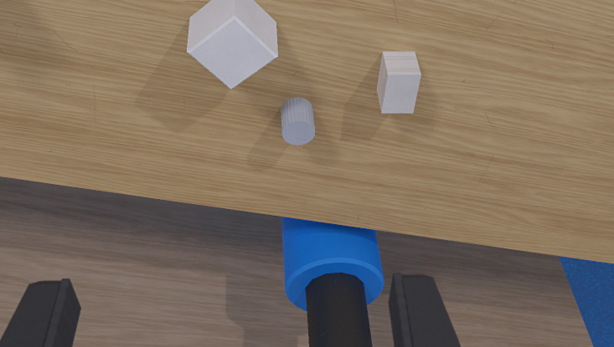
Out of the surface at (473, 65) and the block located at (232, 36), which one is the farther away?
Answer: surface at (473, 65)
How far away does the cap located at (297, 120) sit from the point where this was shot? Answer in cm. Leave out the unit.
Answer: 46.7
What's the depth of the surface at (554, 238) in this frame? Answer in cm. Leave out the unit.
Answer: 62.1
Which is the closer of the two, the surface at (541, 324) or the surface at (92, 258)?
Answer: surface at (92, 258)
